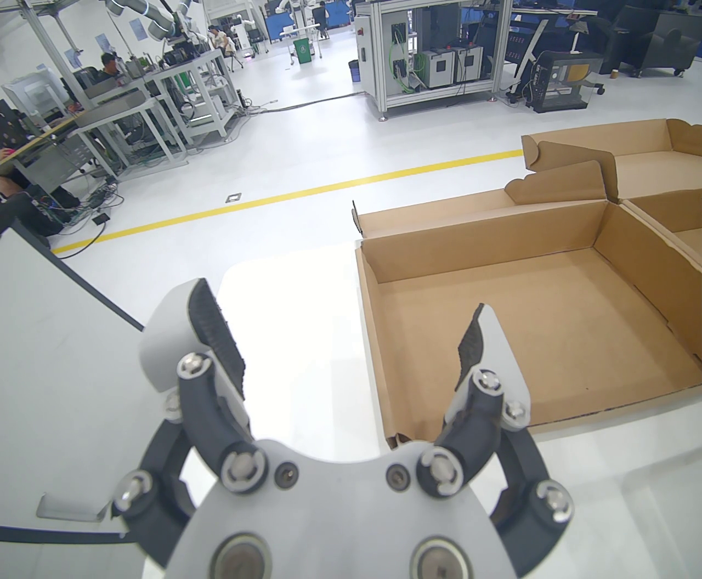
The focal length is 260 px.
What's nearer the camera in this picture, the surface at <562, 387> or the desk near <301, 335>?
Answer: the surface at <562, 387>
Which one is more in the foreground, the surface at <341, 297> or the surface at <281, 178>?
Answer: the surface at <341, 297>
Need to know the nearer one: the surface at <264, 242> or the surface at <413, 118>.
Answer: the surface at <264, 242>
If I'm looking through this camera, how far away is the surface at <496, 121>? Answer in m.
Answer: around 2.25 m
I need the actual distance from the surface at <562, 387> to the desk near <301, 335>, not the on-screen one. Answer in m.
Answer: around 0.28 m
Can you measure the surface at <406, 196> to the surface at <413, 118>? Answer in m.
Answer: around 1.40 m
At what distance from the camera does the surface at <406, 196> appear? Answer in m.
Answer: around 1.73 m
